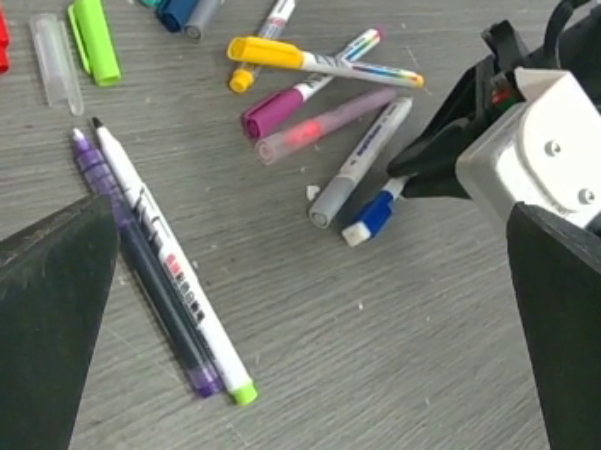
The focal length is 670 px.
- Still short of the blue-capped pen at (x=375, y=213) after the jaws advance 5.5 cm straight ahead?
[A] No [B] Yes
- [B] Yes
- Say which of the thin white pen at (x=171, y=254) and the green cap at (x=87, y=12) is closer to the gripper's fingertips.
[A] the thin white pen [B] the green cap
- [A] the thin white pen
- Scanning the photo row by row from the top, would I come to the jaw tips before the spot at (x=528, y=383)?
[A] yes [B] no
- [A] yes
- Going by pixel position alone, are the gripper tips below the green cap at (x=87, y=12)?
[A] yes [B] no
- [A] yes
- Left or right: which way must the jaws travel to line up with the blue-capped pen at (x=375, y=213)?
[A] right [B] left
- [A] right
